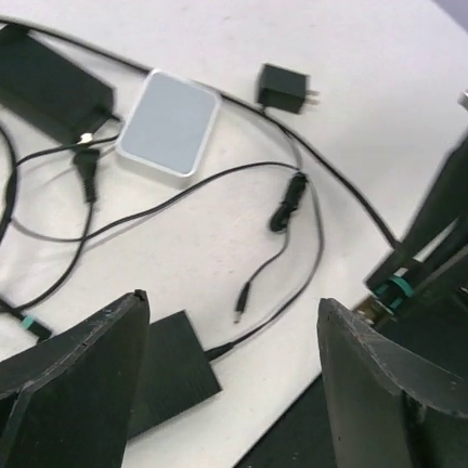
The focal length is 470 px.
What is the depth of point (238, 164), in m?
0.447
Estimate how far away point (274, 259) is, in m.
0.417
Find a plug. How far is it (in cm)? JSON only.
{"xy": [282, 91], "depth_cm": 46.6}
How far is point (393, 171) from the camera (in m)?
0.501
